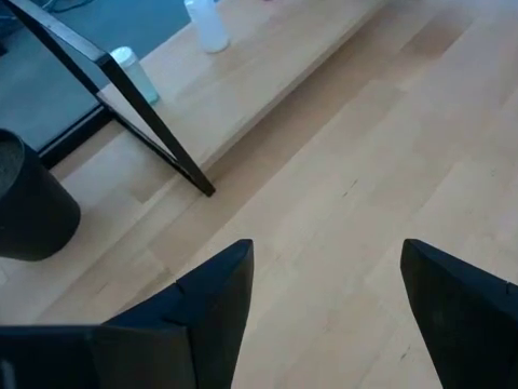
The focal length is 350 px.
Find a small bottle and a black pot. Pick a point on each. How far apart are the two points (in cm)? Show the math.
Small bottle: pixel (124, 55), depth ≈ 34.7 cm
Black pot: pixel (24, 228), depth ≈ 32.4 cm
Offset in the image plane ≈ 19.0 cm
Depth offset = 34.7 - 32.4 = 2.3 cm
Distance = sqrt(offset in the image plane^2 + depth offset^2) = sqrt(19.0^2 + 2.3^2) = 19.1 cm
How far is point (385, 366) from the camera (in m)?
0.270
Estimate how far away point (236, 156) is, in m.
0.399
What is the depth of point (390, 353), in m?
0.275
